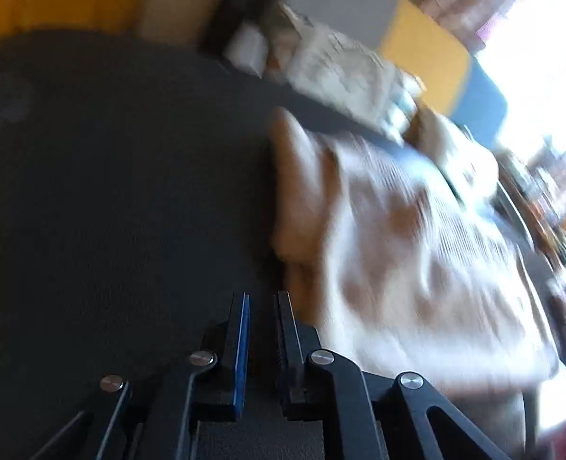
The distance from the camera to the dark table at [81, 204] comes out to 157 mm.
In this image, the depth of the cream ribbed garment at [414, 251] is roughly 216 mm.
Looking through the camera, the surface at [453, 140] is about 902 mm away.
As the crow flies, the cream ribbed garment at [414, 251] to the dark table at [81, 204] is 246 mm.
The surface at [275, 1] appears at a camera distance of 710 mm.
The camera depth at the surface at [221, 380] is 70 mm.
